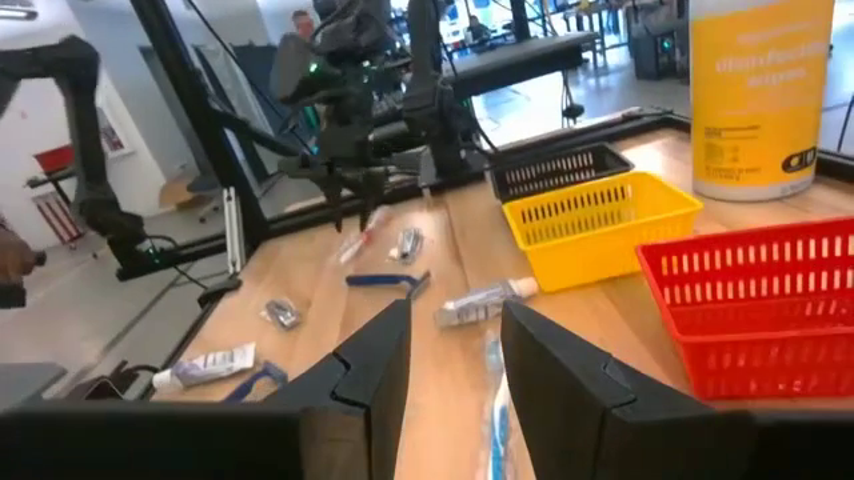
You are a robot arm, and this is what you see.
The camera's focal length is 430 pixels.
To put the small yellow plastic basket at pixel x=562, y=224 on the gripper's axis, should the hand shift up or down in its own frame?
For pointing at the small yellow plastic basket at pixel x=562, y=224, the required vertical shift in the gripper frame is down.
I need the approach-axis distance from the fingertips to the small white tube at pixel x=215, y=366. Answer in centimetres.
Still 25.5 cm.
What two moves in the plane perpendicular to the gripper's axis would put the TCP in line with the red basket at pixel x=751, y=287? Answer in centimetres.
The alignment correction needed for the red basket at pixel x=751, y=287 in the end effector's frame is 23.1 cm to the right and 8.6 cm down.
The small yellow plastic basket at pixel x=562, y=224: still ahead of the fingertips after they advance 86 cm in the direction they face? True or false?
false
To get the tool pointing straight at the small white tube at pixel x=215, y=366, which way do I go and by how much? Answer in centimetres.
Roughly 21.6 cm to the left and 20.3 cm down.
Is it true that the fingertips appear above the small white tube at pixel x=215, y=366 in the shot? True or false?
True.
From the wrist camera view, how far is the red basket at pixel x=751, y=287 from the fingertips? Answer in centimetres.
That's about 31.2 cm.
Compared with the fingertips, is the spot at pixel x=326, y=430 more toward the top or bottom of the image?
The spot at pixel x=326, y=430 is nearer the bottom of the image than the fingertips.
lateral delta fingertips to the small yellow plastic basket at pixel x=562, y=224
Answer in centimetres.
Estimate: 13.6 cm to the right.
